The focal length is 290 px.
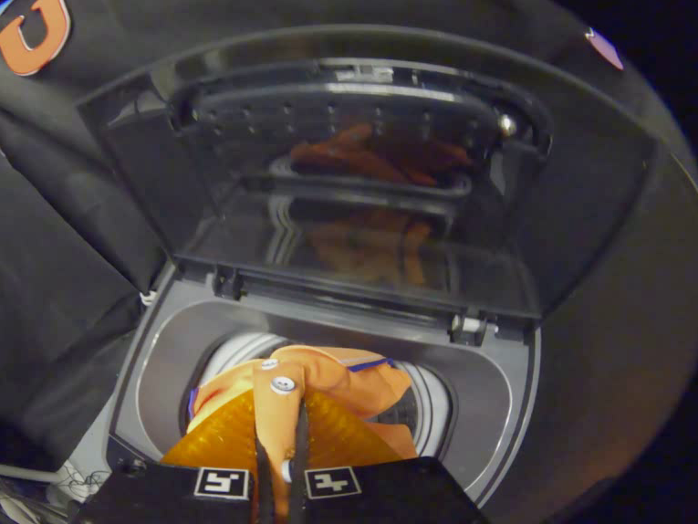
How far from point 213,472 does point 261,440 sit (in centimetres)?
3.3

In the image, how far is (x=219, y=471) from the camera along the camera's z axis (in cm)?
5.6

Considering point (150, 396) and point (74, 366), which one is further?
point (74, 366)

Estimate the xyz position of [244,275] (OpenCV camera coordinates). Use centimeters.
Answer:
(-9.8, 1.4, 26.3)

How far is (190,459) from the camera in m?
0.063

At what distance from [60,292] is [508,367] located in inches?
45.23

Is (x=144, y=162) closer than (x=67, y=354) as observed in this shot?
Yes

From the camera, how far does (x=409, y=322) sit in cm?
24.6

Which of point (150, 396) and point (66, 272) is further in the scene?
point (66, 272)

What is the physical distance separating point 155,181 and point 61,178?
2.149 feet

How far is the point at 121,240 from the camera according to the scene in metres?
0.685

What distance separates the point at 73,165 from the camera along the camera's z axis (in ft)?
1.449

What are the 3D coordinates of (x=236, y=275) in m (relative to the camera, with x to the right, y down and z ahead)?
(-0.104, 0.014, 0.261)

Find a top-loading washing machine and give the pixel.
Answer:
(504, 396)

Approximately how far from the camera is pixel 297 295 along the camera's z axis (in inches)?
10.36

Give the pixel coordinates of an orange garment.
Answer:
[330,388]

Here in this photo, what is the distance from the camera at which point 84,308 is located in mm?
705

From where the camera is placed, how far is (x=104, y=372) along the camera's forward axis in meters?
0.814

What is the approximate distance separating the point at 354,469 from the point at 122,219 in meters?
0.880
